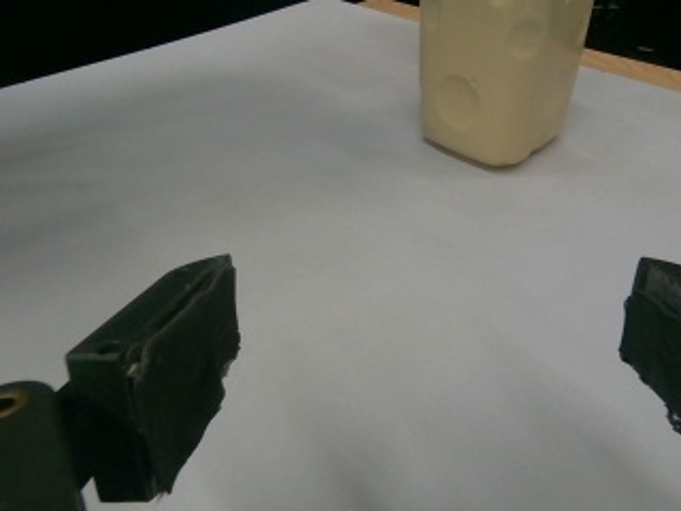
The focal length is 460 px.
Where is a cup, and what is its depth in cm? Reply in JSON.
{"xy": [503, 73], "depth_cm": 25.3}
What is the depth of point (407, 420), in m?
0.180
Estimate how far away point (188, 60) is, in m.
0.472
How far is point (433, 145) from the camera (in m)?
0.328
